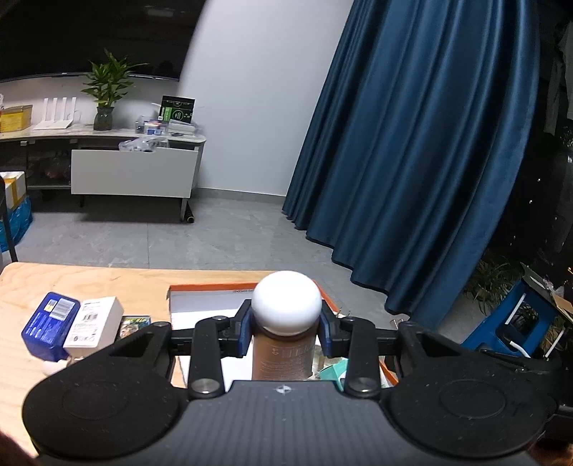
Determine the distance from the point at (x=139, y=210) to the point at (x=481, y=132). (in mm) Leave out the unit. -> 1721
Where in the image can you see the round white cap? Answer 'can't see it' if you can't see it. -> (x=285, y=303)
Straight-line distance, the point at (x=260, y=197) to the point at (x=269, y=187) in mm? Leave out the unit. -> 101
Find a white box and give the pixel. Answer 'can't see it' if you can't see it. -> (x=95, y=321)
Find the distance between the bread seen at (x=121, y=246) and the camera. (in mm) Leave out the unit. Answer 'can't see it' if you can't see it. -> can't see it
